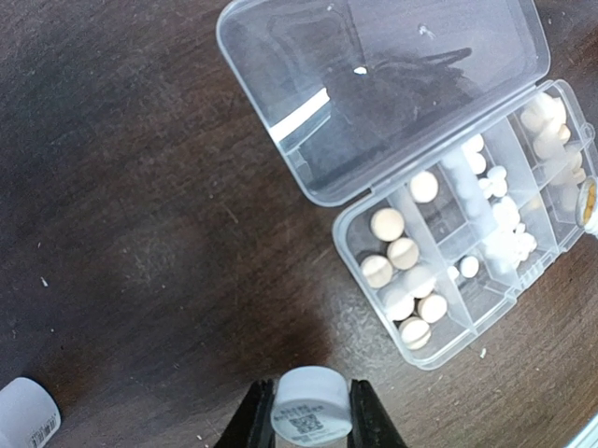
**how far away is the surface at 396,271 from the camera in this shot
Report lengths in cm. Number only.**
10.8

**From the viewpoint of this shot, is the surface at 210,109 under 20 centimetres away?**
yep

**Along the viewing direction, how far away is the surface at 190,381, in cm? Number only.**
10.9

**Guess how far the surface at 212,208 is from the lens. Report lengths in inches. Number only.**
4.1

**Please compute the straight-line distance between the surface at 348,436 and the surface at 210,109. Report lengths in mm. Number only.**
116

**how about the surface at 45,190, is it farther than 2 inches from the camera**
yep

